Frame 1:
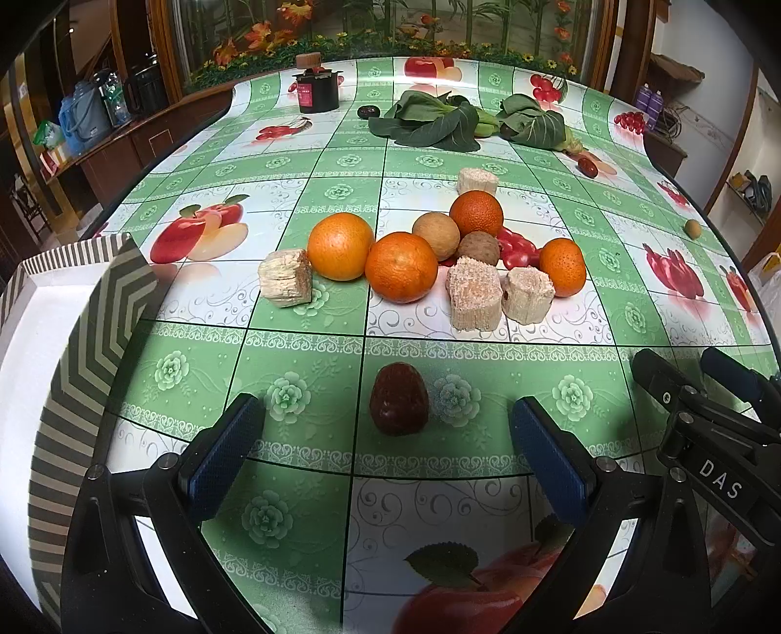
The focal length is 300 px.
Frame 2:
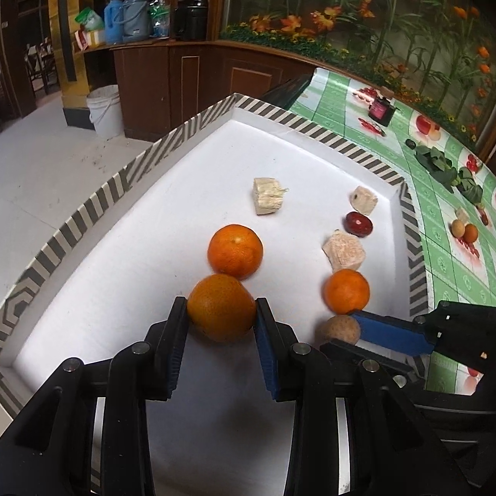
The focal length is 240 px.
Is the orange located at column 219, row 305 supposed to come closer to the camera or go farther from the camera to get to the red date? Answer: farther
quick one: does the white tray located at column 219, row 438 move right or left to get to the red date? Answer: right
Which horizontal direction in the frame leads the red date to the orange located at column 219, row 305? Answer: left
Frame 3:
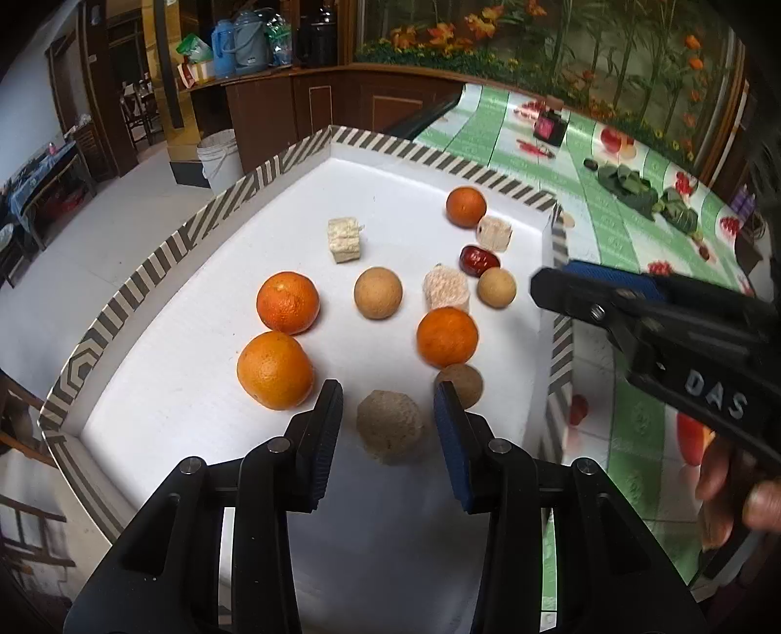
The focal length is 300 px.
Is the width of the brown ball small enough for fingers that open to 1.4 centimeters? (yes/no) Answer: No.
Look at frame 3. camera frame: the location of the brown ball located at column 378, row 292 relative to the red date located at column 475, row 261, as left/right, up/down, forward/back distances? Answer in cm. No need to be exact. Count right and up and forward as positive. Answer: [-6, -2, -3]
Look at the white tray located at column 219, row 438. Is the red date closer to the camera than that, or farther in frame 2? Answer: farther
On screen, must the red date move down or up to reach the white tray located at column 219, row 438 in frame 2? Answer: down
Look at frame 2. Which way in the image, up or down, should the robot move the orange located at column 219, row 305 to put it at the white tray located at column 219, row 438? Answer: down
